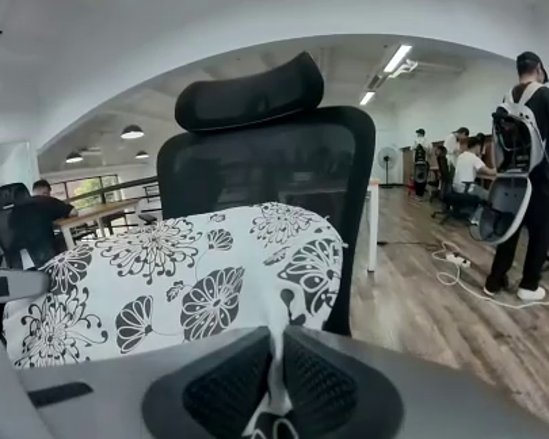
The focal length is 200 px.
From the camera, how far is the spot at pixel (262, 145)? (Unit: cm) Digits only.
41.5
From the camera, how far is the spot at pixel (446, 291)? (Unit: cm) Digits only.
108.0
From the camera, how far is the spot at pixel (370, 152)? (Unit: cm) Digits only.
34.5
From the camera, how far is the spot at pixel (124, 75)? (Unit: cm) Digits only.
182.1
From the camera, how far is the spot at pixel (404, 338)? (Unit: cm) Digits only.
83.6
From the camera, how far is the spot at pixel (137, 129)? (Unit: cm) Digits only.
353.2
